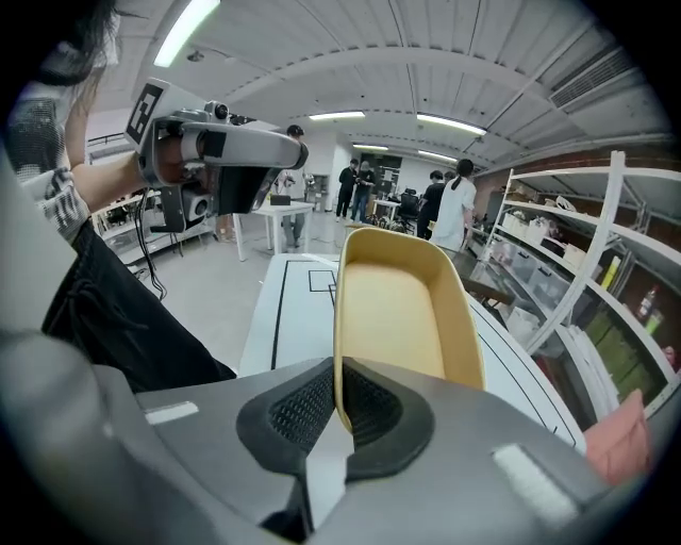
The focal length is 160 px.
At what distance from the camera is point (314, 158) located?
191.11 inches

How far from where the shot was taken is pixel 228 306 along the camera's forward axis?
1.355 m

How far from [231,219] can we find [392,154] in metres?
5.910

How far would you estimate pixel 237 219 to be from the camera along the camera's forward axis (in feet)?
5.629

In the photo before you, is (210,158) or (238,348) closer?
(210,158)

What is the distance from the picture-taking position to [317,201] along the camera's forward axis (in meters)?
5.169

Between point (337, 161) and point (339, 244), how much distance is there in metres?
3.872

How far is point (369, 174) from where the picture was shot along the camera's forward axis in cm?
383.1

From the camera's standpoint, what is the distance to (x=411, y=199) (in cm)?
438.0

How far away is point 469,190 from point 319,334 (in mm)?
1957

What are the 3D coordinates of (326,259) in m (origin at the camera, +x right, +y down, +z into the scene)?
(-0.048, -0.048, 0.516)

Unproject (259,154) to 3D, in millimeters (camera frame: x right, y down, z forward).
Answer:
(-63, -92, 100)

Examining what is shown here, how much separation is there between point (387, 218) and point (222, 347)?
155.75 inches

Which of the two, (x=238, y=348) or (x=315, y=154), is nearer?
(x=238, y=348)

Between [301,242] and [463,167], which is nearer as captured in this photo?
[463,167]

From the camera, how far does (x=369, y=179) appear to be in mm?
3890

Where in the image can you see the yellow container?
(396, 302)

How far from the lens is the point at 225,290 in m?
1.526

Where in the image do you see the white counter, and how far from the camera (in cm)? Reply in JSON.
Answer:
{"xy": [266, 312], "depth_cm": 29.7}
